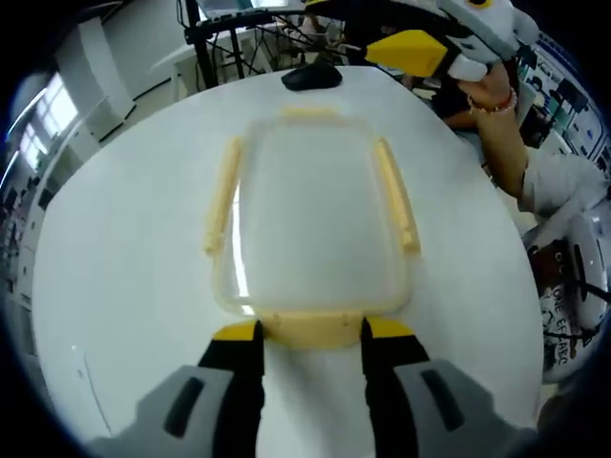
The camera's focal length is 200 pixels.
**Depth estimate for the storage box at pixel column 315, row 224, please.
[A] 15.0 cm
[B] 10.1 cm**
[A] 15.0 cm

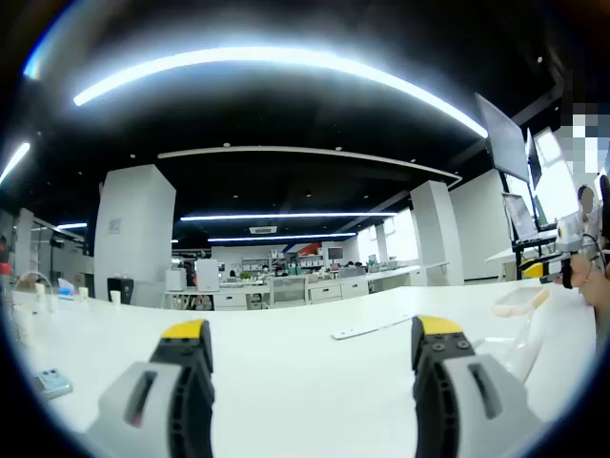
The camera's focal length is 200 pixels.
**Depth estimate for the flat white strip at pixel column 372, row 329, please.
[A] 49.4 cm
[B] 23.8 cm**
[A] 49.4 cm

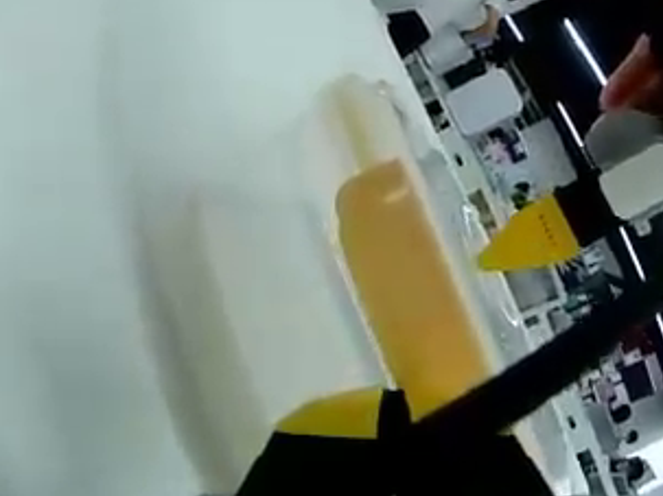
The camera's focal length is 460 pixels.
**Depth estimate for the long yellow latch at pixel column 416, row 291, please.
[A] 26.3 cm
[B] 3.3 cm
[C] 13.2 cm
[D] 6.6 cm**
[C] 13.2 cm

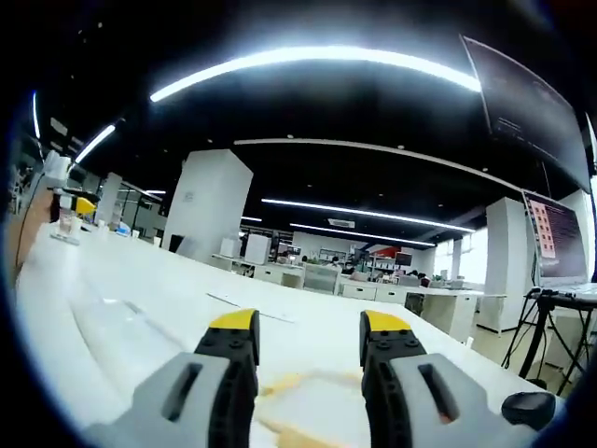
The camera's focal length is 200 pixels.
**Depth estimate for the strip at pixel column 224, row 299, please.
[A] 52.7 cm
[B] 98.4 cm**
[A] 52.7 cm

